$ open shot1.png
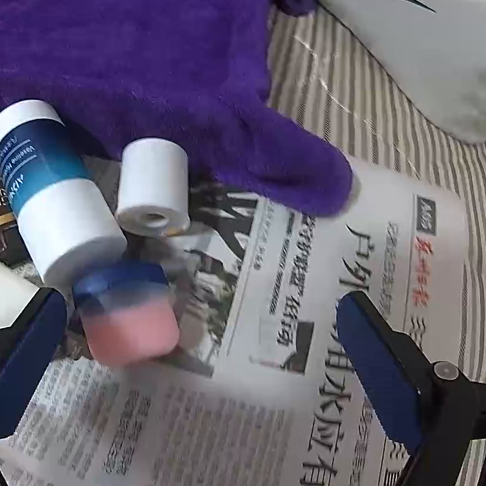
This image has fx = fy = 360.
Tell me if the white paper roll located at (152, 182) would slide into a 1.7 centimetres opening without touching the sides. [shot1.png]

no

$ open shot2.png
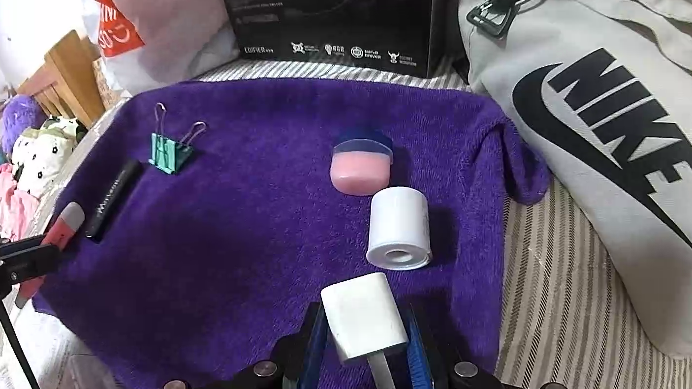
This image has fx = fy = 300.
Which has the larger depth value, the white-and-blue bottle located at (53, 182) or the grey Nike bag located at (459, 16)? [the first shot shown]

the grey Nike bag

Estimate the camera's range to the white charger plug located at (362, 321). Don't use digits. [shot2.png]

ten centimetres

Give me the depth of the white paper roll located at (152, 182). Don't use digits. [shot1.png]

fourteen centimetres

